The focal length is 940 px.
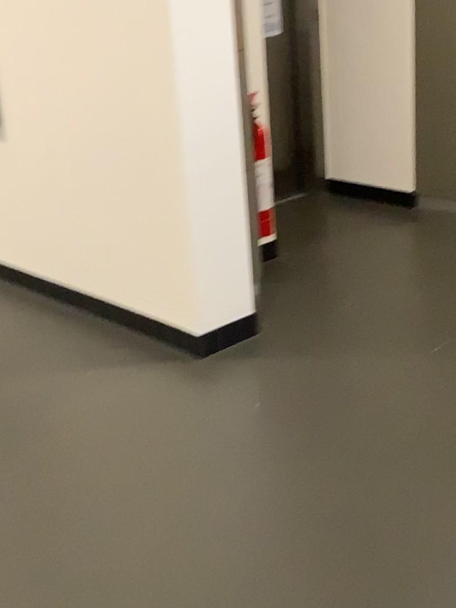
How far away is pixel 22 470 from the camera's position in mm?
2943

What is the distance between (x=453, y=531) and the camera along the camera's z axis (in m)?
2.49

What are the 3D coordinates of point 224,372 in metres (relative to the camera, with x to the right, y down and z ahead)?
(-0.01, 0.25, 3.51)

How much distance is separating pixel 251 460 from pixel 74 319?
4.80ft

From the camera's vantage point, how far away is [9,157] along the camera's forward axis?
4.16m

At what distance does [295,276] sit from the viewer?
14.7ft

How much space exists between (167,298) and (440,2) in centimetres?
239

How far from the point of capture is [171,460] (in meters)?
2.93

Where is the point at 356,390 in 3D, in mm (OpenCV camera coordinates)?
(451, 301, 3309)

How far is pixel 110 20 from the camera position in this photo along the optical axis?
11.0 feet

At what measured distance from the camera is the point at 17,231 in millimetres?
4300

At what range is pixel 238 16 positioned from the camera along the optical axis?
4253 millimetres

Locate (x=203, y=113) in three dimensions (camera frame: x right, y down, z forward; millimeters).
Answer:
(-92, -697, 3391)

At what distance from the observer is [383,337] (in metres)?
3.73
